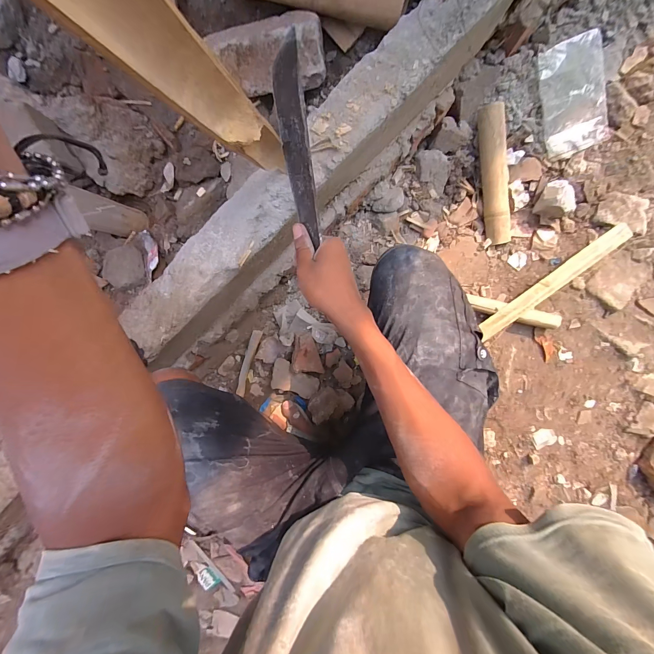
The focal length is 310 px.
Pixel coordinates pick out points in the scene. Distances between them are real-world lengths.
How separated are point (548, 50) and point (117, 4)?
864 mm

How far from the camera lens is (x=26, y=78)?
1.774ft

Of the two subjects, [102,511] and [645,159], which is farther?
[645,159]

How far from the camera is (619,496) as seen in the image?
0.764m

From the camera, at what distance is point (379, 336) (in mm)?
347

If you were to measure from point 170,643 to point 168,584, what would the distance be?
0.105ft

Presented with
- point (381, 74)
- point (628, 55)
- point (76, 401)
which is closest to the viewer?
point (76, 401)

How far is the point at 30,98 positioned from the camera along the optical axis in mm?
529

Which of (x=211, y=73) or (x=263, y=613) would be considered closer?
(x=211, y=73)

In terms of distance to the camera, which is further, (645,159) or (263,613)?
(645,159)

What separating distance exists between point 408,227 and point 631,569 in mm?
628

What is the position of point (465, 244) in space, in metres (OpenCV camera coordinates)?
(0.323, -0.192, 0.722)

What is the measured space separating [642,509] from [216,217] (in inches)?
46.20

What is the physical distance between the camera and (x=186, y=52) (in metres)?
0.181

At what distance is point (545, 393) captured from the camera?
74.6cm

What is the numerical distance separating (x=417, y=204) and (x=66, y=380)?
2.331ft

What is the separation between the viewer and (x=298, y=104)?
301mm

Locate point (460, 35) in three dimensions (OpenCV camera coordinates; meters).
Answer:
(0.173, -0.377, 0.401)

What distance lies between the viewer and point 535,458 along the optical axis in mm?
747

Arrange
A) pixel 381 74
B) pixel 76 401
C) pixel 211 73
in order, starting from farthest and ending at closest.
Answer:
pixel 381 74 → pixel 211 73 → pixel 76 401

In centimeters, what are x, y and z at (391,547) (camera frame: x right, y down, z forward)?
(6.4, 21.6, 30.4)

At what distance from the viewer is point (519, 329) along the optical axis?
72.5 centimetres

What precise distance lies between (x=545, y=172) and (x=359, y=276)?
1.605ft
